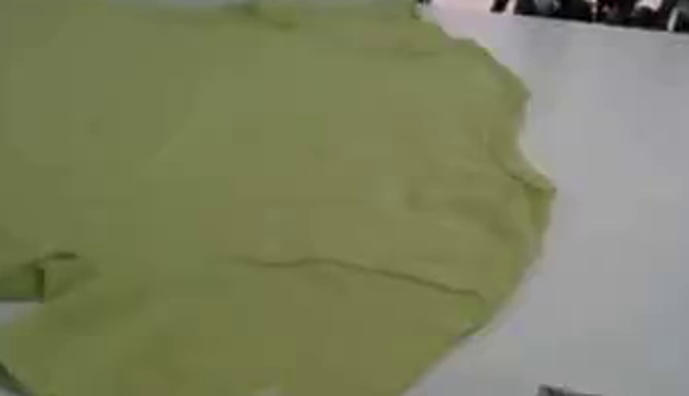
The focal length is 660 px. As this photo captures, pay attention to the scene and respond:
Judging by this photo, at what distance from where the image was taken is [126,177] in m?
0.380

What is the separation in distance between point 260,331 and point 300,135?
18.2cm

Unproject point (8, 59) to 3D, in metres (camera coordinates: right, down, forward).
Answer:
(-0.243, -0.099, 0.515)

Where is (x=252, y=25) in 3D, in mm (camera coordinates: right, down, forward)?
(-78, -148, 601)

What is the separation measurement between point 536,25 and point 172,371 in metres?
0.522

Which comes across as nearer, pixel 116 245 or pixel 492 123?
pixel 116 245

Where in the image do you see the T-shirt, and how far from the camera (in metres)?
[194, 191], 0.371 metres

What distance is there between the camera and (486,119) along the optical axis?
46.4 cm

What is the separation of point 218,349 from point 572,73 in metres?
0.406

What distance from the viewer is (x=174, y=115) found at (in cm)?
44.9

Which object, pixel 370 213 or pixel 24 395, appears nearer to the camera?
pixel 24 395

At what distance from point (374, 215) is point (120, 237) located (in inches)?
5.04

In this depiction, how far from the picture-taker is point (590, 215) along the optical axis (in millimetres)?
367

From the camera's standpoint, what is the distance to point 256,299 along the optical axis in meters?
0.296

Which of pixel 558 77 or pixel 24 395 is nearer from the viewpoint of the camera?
pixel 24 395

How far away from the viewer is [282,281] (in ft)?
1.006

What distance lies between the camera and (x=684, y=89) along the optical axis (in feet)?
1.750

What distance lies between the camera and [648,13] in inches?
47.33
